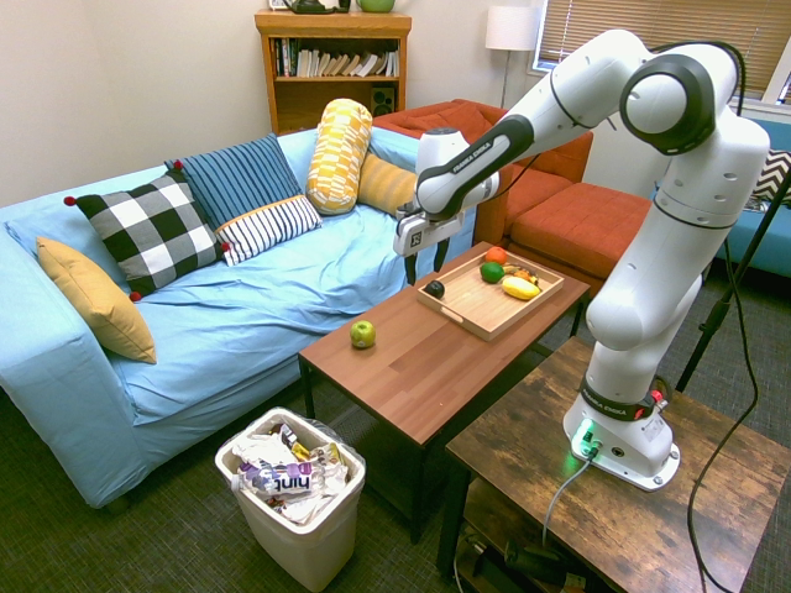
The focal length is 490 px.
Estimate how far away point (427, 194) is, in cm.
89.6
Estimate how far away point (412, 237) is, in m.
1.04
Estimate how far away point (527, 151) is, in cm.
79.0
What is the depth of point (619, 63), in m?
0.67
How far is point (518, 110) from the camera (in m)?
0.78
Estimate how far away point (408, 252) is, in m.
1.06
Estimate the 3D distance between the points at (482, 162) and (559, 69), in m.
0.17
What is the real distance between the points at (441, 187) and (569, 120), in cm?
23.3
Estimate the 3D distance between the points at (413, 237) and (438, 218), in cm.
13.7
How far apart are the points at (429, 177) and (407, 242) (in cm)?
18.5
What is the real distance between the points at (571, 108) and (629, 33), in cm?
11.4
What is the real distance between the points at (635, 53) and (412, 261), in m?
0.58
